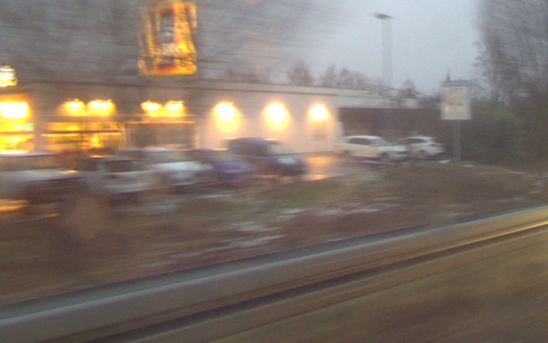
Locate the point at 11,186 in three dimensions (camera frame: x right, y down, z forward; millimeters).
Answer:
(-2459, 135, 5475)

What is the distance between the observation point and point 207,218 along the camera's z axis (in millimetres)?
17168

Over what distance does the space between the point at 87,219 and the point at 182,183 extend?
204 inches

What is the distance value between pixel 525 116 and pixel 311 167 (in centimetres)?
1869

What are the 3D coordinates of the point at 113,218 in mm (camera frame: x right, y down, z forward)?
(-4619, 1279, 16846)

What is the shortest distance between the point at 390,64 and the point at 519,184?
862cm

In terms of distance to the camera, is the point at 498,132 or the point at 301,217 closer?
the point at 301,217

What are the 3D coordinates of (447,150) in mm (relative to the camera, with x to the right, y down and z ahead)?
(12487, -1470, 41367)

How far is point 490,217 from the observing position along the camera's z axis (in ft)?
60.3

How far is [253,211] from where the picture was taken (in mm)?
19611

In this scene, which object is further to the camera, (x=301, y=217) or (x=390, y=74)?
(x=390, y=74)

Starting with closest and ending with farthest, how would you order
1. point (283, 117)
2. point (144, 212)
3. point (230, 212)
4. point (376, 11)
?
point (144, 212) < point (230, 212) < point (376, 11) < point (283, 117)

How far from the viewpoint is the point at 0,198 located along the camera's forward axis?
18.3 ft

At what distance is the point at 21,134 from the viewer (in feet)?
17.4

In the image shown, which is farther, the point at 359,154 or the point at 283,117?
the point at 283,117

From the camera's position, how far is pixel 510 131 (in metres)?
40.0

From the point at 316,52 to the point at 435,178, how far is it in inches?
819

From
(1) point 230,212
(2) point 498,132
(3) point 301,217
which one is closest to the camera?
(3) point 301,217

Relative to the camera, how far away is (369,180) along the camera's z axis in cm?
2757

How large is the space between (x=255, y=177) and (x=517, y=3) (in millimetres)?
13373

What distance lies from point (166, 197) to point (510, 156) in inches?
1175

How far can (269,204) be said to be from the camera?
2053 cm

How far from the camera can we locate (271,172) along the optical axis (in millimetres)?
26041
